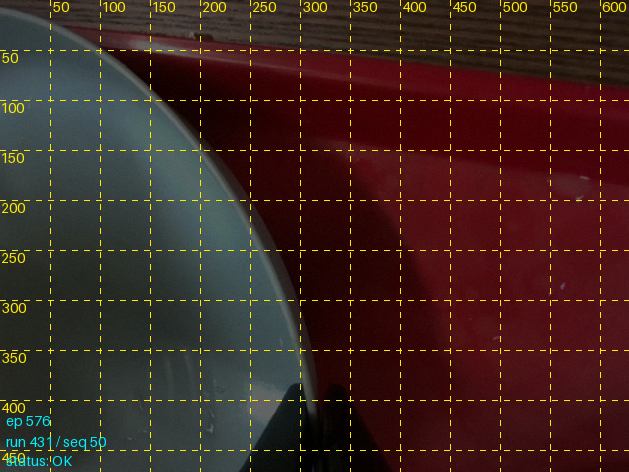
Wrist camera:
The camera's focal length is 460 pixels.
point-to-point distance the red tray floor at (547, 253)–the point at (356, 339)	5 cm
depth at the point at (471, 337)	10 cm
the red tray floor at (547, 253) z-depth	10 cm
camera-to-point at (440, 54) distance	10 cm
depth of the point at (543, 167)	9 cm
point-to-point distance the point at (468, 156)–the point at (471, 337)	4 cm
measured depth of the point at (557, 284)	10 cm
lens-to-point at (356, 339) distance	11 cm
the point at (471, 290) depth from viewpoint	10 cm
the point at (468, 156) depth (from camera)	10 cm
